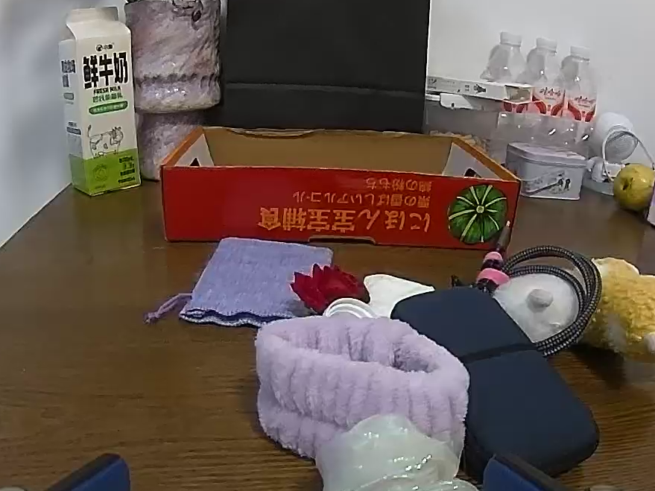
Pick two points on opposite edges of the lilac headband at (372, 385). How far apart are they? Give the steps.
Physical span ≈ 9.4 cm
Edges: (259, 389), (467, 382)
Span in pixels = √((467 − 259)² + (389 − 382)²) = 208 px
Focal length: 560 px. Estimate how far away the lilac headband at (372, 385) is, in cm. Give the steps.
Depth = focal length × physical span ÷ span in pixels = 560 × 9.4 ÷ 208 = 25.3 cm
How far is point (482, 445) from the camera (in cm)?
24.2
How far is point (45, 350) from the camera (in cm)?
33.6
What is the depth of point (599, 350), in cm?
35.5
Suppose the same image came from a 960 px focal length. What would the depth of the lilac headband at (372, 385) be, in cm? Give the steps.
Depth = focal length × physical span ÷ span in pixels = 960 × 9.4 ÷ 208 = 43.4 cm
